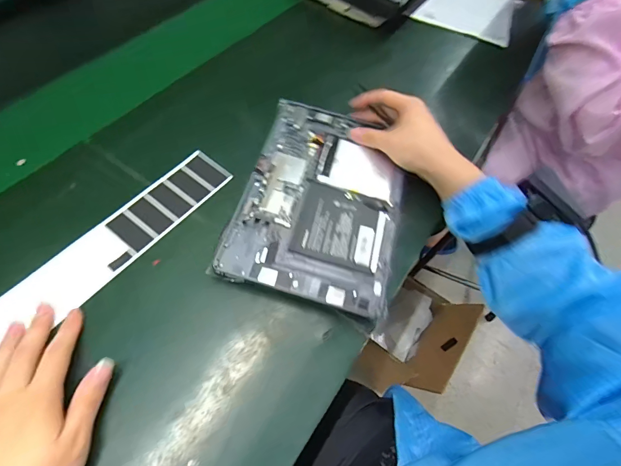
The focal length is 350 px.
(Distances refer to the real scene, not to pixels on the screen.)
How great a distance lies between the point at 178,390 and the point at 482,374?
1021 millimetres

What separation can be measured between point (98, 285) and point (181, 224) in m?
0.096

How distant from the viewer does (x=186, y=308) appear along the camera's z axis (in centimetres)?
34.0

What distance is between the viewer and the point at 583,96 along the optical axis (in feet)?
1.662

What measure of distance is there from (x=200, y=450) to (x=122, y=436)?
0.063 m

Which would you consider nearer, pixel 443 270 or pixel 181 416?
pixel 181 416

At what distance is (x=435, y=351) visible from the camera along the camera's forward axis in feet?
2.830

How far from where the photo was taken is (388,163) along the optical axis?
421 millimetres

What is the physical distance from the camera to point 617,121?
49.3cm

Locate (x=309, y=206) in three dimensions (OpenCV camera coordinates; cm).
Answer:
(-0.2, -2.9, 38.7)

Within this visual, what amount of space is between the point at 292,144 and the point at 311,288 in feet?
0.605

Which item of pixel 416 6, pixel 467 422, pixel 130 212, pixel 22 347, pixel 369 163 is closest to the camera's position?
pixel 22 347

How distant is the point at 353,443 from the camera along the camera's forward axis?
0.433 m

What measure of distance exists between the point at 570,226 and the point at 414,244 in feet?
0.506

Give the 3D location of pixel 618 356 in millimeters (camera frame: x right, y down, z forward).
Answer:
(231, 92, 270)

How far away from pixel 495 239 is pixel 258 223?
0.823ft

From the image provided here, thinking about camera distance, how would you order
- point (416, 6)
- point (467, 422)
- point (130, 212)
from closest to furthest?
1. point (130, 212)
2. point (416, 6)
3. point (467, 422)

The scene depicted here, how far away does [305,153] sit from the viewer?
16.61 inches

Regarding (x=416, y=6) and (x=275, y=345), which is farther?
(x=416, y=6)

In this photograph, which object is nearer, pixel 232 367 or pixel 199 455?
pixel 199 455

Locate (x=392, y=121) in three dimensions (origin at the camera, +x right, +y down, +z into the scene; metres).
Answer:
(0.098, -0.134, 0.428)

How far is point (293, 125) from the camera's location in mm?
444

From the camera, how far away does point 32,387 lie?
261mm
